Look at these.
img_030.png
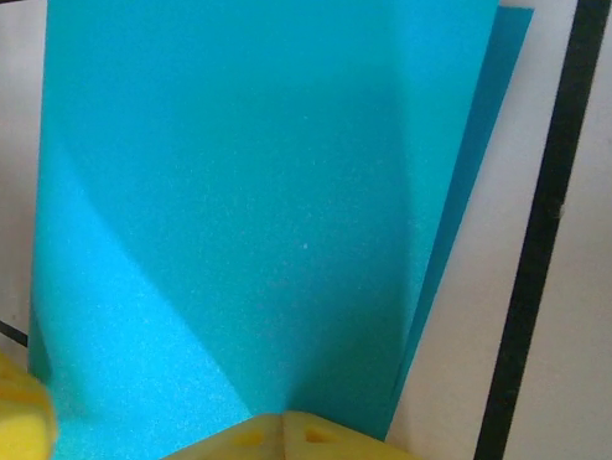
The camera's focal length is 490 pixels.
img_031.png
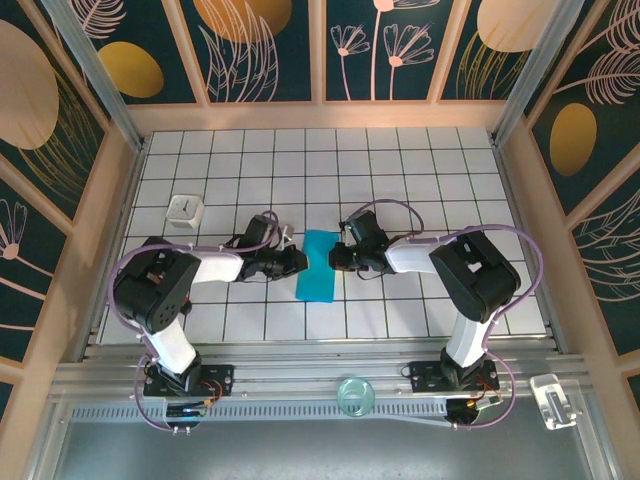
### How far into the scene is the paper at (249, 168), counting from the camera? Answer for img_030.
3.7 inches.

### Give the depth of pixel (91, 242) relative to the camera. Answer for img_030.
4.7 inches.

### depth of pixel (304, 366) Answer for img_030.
3.5 inches.

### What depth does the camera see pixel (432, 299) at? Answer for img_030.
3.1 inches.

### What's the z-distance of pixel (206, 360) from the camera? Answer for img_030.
4.0 inches.

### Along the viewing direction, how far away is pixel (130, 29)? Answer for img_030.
4.2 inches.

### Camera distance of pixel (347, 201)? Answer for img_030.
3.3 inches.

